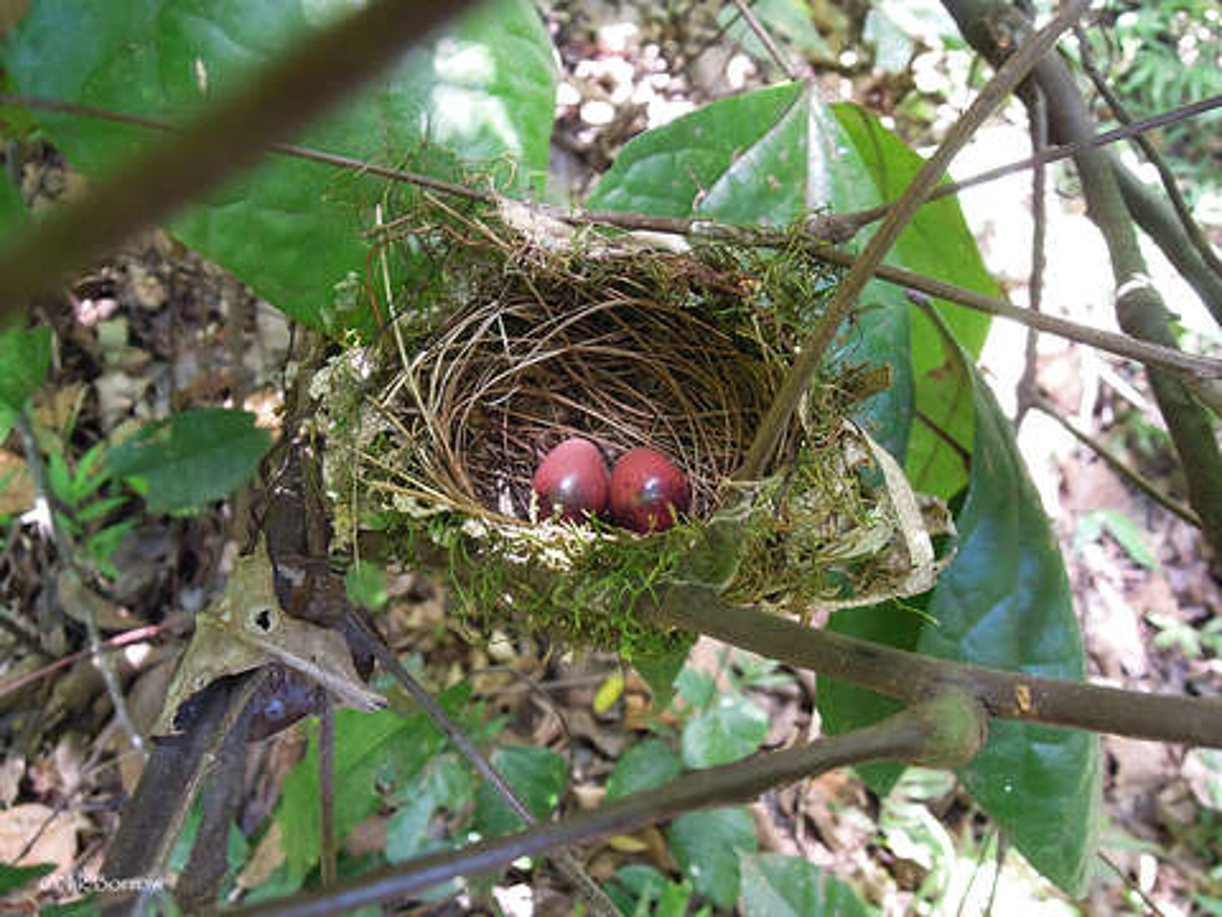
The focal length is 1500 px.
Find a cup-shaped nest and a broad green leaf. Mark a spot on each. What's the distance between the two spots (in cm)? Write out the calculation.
Cup-shaped nest: pixel (589, 378), depth ≈ 43.7 cm
Broad green leaf: pixel (1019, 638), depth ≈ 36.0 cm
Gap across the image ≈ 12.4 cm
Depth gap = 43.7 - 36.0 = 7.7 cm
Total distance = √(gap across the image² + depth gap²) = √(12.4² + 7.7²) = 14.6 cm
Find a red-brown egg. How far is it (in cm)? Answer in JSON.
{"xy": [647, 490], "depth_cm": 40.7}
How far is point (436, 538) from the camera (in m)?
0.337
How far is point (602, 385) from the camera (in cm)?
44.1
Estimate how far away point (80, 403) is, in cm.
52.2
